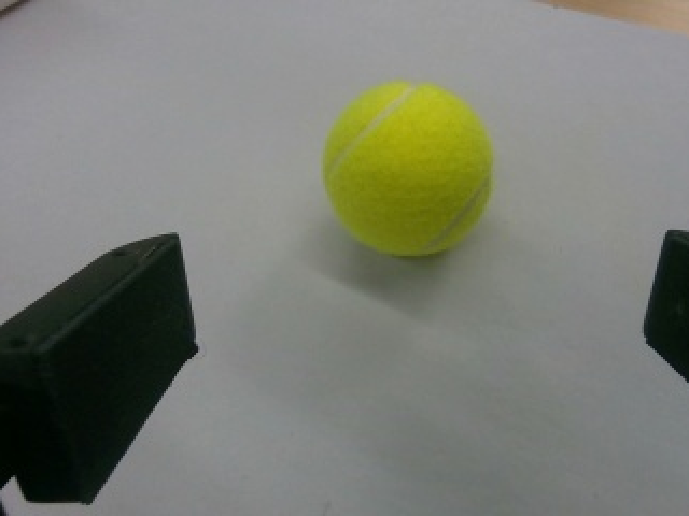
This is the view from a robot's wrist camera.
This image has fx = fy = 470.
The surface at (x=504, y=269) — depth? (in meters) Roughly 0.193 meters from the viewpoint.
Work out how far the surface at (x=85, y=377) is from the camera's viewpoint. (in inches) 2.5 inches from the camera.
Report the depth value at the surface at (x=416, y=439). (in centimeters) Estimated at 15.8 centimeters.
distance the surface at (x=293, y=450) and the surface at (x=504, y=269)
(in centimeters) Straight line: 10.9 centimeters.
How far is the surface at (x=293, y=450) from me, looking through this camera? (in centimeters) The surface at (x=293, y=450) sits about 16.1 centimeters away.
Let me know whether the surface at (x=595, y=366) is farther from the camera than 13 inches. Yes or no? No
